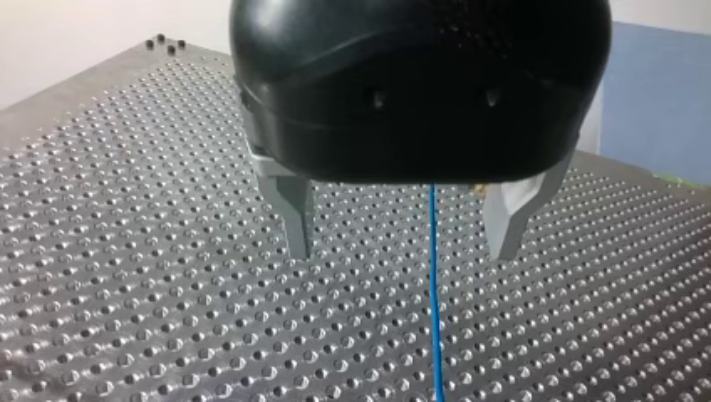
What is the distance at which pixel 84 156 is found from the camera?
449mm

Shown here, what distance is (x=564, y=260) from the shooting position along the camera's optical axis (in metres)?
0.474

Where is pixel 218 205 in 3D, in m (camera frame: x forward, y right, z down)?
(0.432, -0.119, -0.006)

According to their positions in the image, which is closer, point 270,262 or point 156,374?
point 156,374

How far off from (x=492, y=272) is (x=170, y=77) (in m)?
0.440

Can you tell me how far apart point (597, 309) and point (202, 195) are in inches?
13.68

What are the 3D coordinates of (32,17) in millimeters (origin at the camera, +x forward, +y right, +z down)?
(1266, -813, -485)

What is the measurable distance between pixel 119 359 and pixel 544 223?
0.403 metres

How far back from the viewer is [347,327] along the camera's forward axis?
0.349 m

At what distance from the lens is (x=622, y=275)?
47.1 cm

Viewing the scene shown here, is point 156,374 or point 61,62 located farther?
point 61,62

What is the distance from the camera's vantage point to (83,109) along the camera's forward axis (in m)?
0.515

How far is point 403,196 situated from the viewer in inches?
19.89

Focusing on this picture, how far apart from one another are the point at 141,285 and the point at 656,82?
1.013 metres

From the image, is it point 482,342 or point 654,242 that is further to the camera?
point 654,242

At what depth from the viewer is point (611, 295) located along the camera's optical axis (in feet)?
1.454

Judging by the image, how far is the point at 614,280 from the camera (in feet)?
1.516
